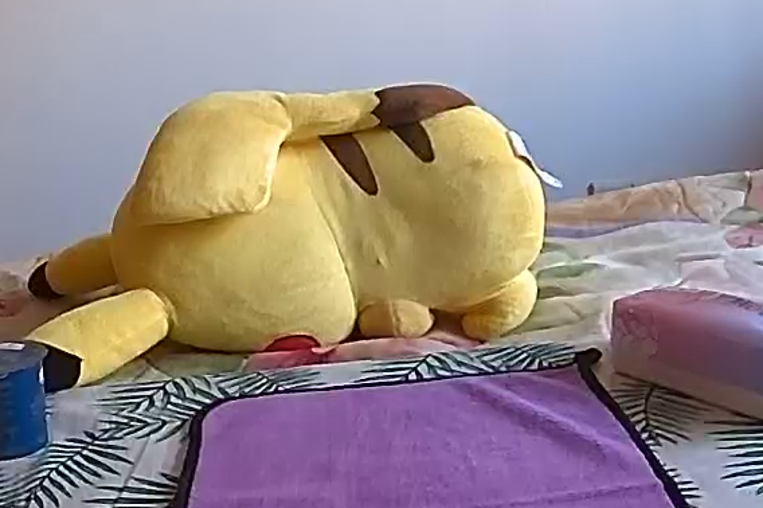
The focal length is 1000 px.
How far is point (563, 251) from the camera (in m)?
1.052
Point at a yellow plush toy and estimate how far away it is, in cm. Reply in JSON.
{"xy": [337, 237], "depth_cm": 86.6}
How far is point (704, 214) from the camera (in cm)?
112.0
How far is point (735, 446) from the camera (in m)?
0.594
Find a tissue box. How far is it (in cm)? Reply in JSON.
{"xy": [734, 355], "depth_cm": 62.7}
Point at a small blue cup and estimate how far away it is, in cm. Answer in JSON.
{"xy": [4, 398], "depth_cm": 65.0}
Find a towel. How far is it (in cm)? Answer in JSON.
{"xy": [418, 479], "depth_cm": 59.0}
